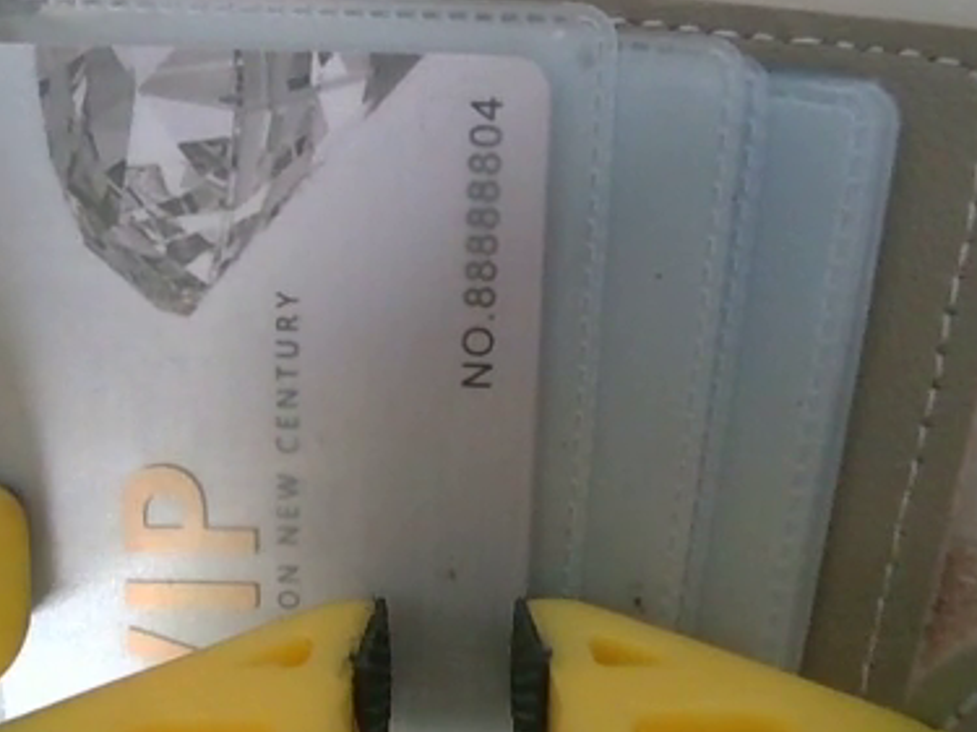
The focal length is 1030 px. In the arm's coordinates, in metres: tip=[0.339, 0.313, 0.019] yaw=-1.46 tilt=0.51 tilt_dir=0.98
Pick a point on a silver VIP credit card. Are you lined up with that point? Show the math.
Silver VIP credit card: pixel (214, 303)
Going straight down, the gripper lands at: (455, 648)
Error right in the image ~ -0.017 m
Error up in the image ~ 0.033 m
Image right, in the arm's axes = (cos(yaw), sin(yaw)) = (cos(-1.46), sin(-1.46)) = (0.111, -0.994)
Image up, in the arm's axes = (-sin(yaw), cos(yaw)) = (0.994, 0.111)
Move = error right * image right + error up * image up = -0.017 * (0.111, -0.994) + 0.033 * (0.994, 0.111) = (0.031, 0.021) m
Target = tip + move = (0.339, 0.313) + (0.031, 0.021) = (0.370, 0.334) m
Distance to move = sqrt(0.031**2 + 0.021**2) = 0.037 m
Lined up (within 0.02 m)? 0.037 >= 0.02, so no
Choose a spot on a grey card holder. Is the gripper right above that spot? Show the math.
Grey card holder: pixel (949, 329)
Going straight down, the gripper lands at: (455, 648)
Error right in the image ~ 0.040 m
Error up in the image ~ 0.032 m
Image right, in the arm's axes = (cos(yaw), sin(yaw)) = (cos(-1.46), sin(-1.46)) = (0.111, -0.994)
Image up, in the arm's axes = (-sin(yaw), cos(yaw)) = (0.994, 0.111)
Move = error right * image right + error up * image up = 0.040 * (0.111, -0.994) + 0.032 * (0.994, 0.111) = (0.036, -0.036) m
Target = tip + move = (0.339, 0.313) + (0.036, -0.036) = (0.375, 0.277) m
Distance to move = sqrt(0.036**2 + (-0.036)**2) = 0.051 m
Lined up (within 0.02 m)? 0.051 >= 0.02, so no
